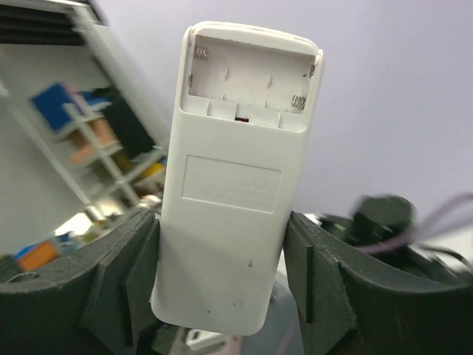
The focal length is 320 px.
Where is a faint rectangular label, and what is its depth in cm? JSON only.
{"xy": [224, 183], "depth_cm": 13.2}
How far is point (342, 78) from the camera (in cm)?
70.6
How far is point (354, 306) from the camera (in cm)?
7.3
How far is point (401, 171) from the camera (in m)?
0.760
